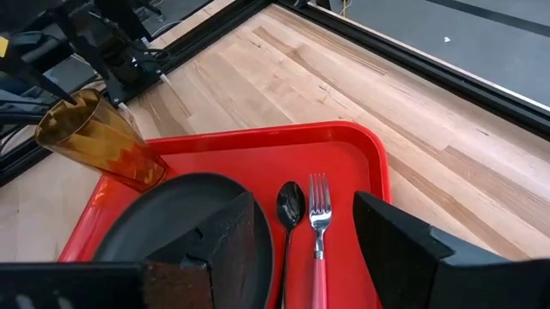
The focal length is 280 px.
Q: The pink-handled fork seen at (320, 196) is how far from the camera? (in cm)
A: 35.7 centimetres, roughly.
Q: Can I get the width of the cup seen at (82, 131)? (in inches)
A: Close to 3.0 inches.
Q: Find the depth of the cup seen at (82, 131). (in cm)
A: I'd estimate 32.2 centimetres.
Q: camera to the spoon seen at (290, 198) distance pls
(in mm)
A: 350 millimetres or so.
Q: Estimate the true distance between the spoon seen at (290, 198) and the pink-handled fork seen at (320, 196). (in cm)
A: Close to 3.8 centimetres.
